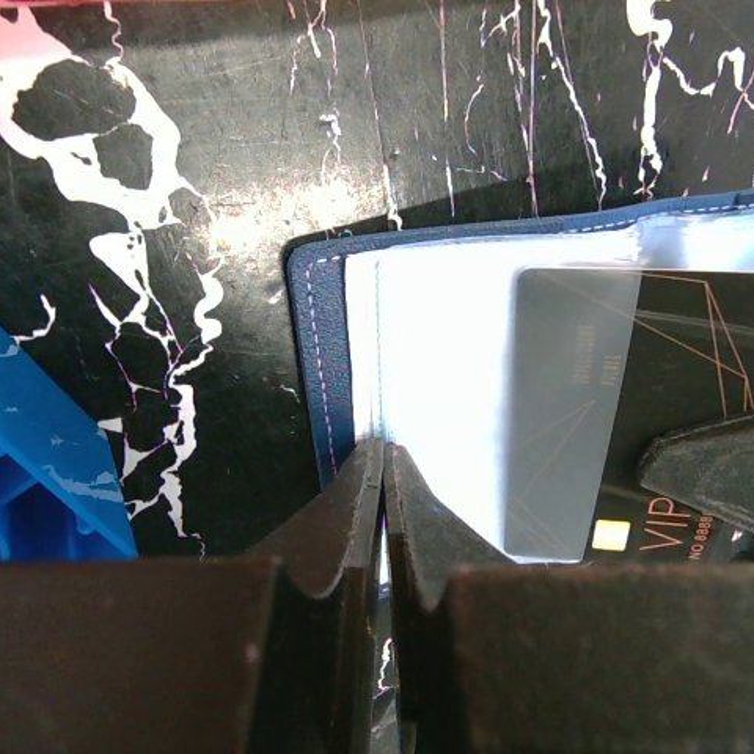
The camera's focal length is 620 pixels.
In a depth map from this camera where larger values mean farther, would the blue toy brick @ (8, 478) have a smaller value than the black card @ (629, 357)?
yes
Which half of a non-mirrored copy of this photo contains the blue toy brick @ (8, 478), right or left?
left
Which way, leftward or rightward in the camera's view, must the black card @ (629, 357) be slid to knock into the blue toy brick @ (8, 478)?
leftward
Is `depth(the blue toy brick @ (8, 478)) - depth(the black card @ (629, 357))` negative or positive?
negative
